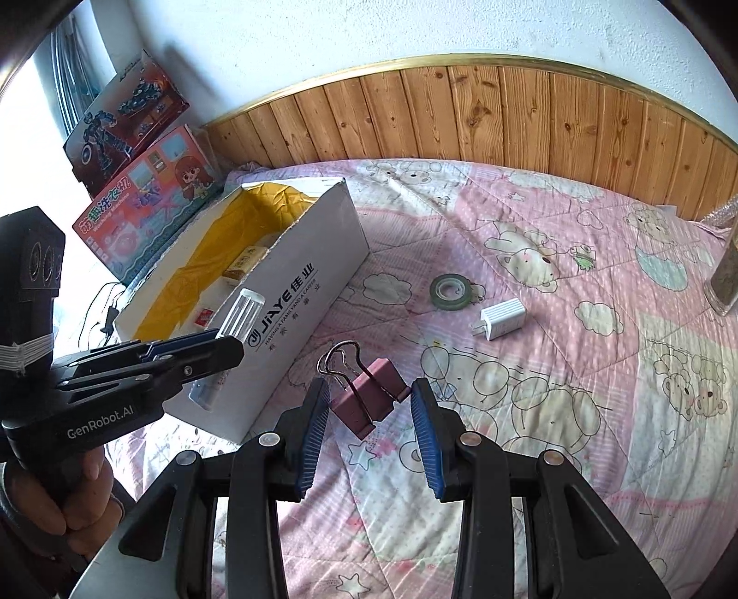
For point (395,70) and point (465,345), whose distance to the camera is larger? Of point (395,70) and point (465,345), the more remote from the camera is point (395,70).
I'd like the distance from the camera to point (601,340). The camera's distance to point (601,340) comes out to 8.8 inches.
Looking from the camera, how much further away is point (485,114) than point (516,293)? Point (485,114) is farther from the camera than point (516,293) by 4.0 inches.
